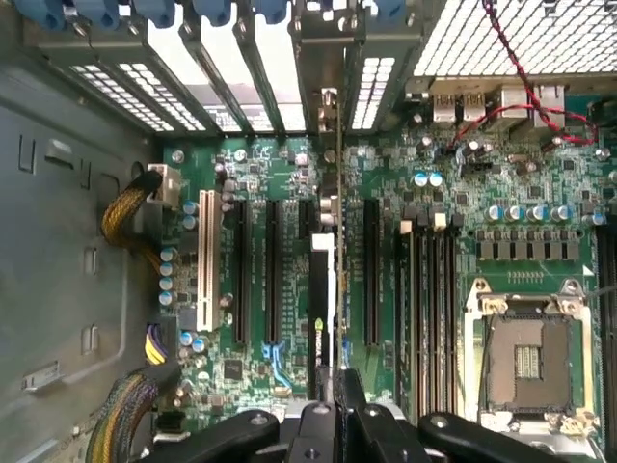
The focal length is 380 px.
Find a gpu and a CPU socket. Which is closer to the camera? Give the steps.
Gpu: pixel (325, 290), depth ≈ 17.4 cm
CPU socket: pixel (525, 358), depth ≈ 22.9 cm
Comparison: 17.4 < 22.9
Closer: gpu
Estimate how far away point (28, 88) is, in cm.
14.6
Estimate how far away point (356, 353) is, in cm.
23.5
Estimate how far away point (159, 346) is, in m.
0.208
